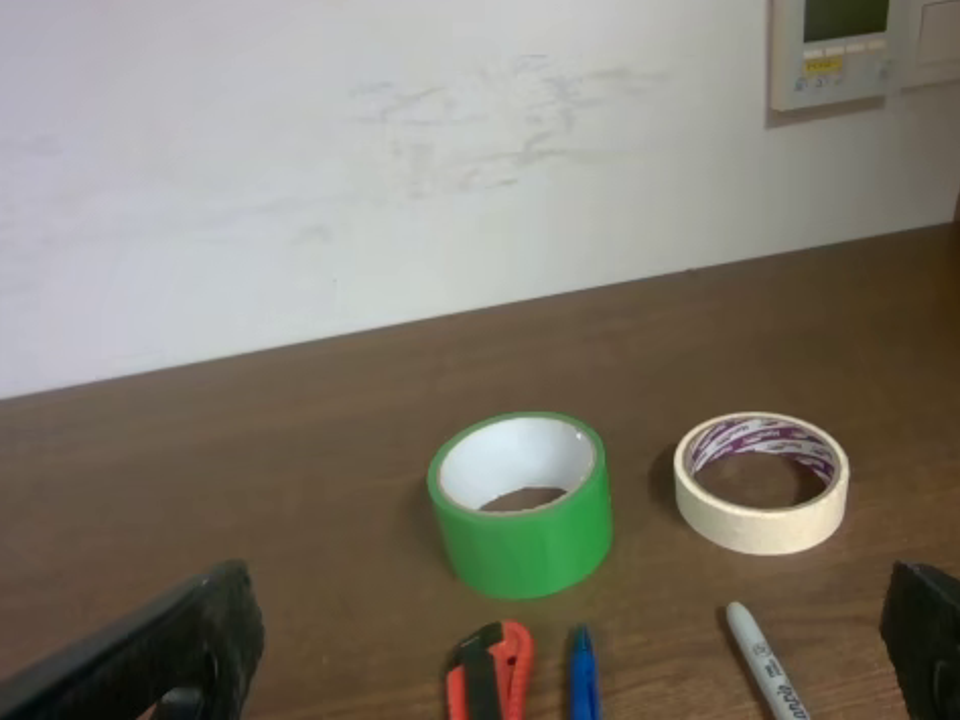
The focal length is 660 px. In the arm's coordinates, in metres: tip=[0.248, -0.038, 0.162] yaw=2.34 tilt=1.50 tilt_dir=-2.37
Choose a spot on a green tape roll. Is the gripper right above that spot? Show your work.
Green tape roll: at (522, 554)
Spot straight below the gripper: below the image
Gap right in the image ≈ -0.043 m
Gap up in the image ≈ 0.157 m
Image right, in the arm's axes = (cos(yaw), sin(yaw)) = (cos(2.34), sin(2.34)) = (-0.696, 0.718)
Image up, in the arm's axes = (-sin(yaw), cos(yaw)) = (-0.718, -0.696)
Move = gap right * image right + gap up * image up = -0.043 * (-0.696, 0.718) + 0.157 * (-0.718, -0.696) = (-0.083, -0.140) m
New position = tip + move = (0.248, -0.038) + (-0.083, -0.140) = (0.165, -0.178) m
Distance to move = sqrt((-0.083)^2 + (-0.140)^2) = 0.163 m
Lined up (within 0.02 m)? 0.163 >= 0.02, so no
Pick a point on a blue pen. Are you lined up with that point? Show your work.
Blue pen: at (585, 692)
Spot straight below the gripper: below the image
Gap right in the image ≈ -0.016 m
Gap up in the image ≈ 0.099 m
Image right, in the arm's axes = (cos(yaw), sin(yaw)) = (cos(2.34), sin(2.34)) = (-0.696, 0.718)
Image up, in the arm's axes = (-sin(yaw), cos(yaw)) = (-0.718, -0.696)
Move = gap right * image right + gap up * image up = -0.016 * (-0.696, 0.718) + 0.099 * (-0.718, -0.696) = (-0.060, -0.080) m
New position = tip + move = (0.248, -0.038) + (-0.060, -0.080) = (0.188, -0.118) m
Distance to move = sqrt((-0.060)^2 + (-0.080)^2) = 0.100 m
Lined up (within 0.02 m)? 0.100 >= 0.02, so no
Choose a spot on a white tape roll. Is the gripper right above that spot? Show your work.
White tape roll: at (751, 530)
Spot straight below the gripper: below the image
Gap right in the image ≈ 0.066 m
Gap up in the image ≈ 0.175 m
Image right, in the arm's axes = (cos(yaw), sin(yaw)) = (cos(2.34), sin(2.34)) = (-0.696, 0.718)
Image up, in the arm's axes = (-sin(yaw), cos(yaw)) = (-0.718, -0.696)
Move = gap right * image right + gap up * image up = 0.066 * (-0.696, 0.718) + 0.175 * (-0.718, -0.696) = (-0.172, -0.074) m
New position = tip + move = (0.248, -0.038) + (-0.172, -0.074) = (0.076, -0.112) m
Distance to move = sqrt((-0.172)^2 + (-0.074)^2) = 0.187 m
Lined up (within 0.02 m)? 0.187 >= 0.02, so no
